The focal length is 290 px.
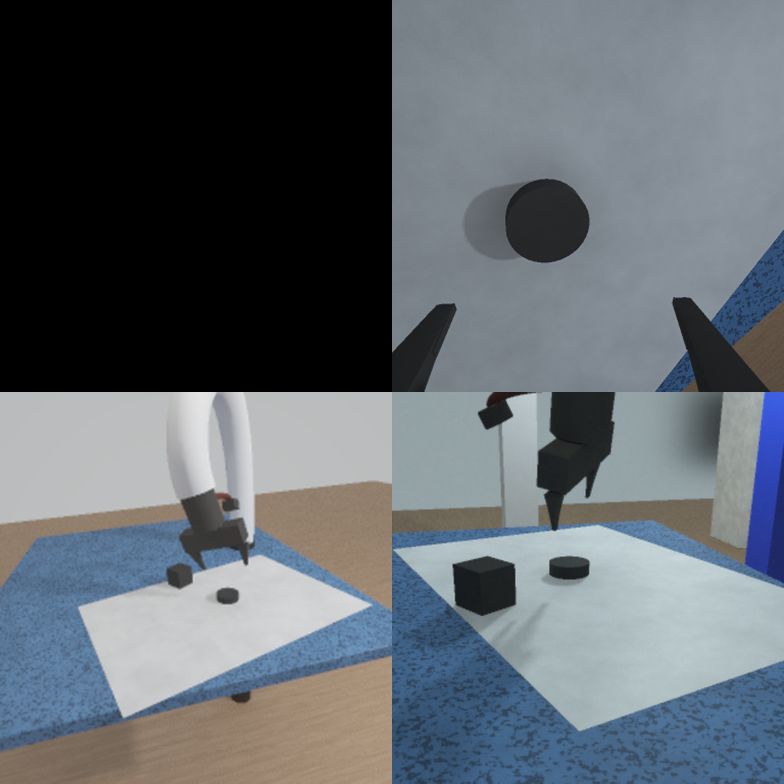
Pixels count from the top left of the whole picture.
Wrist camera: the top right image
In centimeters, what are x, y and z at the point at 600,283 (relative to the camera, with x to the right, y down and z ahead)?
(1.0, 7.0, 23.6)

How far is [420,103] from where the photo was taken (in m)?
0.161

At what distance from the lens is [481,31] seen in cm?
15.7

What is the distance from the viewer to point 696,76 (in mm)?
198

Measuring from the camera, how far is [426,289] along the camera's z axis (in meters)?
0.198

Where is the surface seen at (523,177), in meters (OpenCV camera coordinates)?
(-0.042, -0.011, 0.190)

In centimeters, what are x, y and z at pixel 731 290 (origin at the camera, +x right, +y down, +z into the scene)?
(13.6, 9.0, 28.0)

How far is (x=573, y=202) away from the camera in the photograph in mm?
187

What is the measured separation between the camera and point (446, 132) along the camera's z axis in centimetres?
16.9

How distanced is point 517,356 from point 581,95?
0.680ft

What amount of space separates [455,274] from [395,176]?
7.4 cm

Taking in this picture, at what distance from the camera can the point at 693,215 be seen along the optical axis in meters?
0.238

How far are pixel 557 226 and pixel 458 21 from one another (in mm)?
125

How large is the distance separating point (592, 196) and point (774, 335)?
181.4 cm

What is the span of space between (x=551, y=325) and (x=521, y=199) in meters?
0.118

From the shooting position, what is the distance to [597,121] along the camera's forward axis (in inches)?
7.50

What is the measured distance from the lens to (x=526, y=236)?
0.186m
